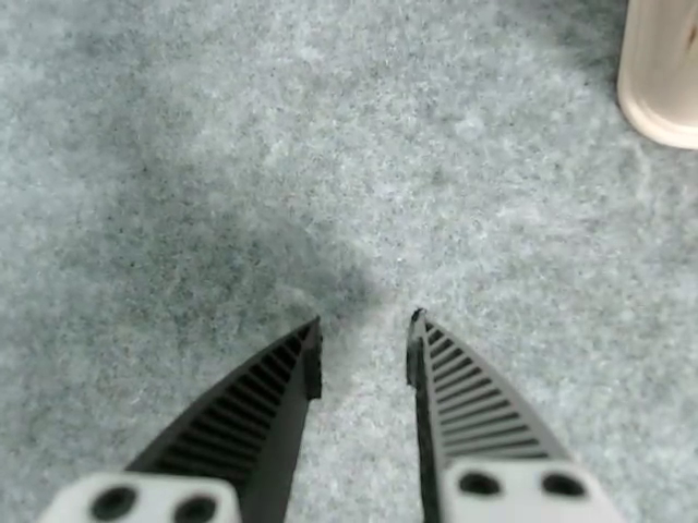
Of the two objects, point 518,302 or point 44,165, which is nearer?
point 518,302

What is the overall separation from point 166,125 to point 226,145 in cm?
2.2

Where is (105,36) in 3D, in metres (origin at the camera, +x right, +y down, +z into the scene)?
(-0.084, -0.078, 0.171)

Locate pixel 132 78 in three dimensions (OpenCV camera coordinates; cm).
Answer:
(-7.4, -6.2, 16.8)

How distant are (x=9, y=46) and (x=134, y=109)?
0.057m

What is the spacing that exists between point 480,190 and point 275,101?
0.234ft

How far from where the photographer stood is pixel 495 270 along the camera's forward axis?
0.148 meters

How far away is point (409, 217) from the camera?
0.495 ft

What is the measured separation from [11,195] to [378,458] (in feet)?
0.501

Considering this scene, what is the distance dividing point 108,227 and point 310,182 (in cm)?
7.1

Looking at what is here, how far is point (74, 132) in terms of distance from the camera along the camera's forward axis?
170 mm

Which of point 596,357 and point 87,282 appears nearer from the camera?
point 596,357

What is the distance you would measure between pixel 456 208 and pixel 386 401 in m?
0.062

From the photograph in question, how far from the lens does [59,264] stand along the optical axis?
16.8cm

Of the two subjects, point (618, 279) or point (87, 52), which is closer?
point (618, 279)

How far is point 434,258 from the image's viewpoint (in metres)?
0.150

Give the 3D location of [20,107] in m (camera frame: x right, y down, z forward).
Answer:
(-0.116, -0.054, 0.174)

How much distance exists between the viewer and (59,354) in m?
0.166

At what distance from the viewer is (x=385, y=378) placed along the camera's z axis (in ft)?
0.485

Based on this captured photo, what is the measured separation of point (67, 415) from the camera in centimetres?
16.4

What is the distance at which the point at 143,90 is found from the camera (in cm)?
16.7
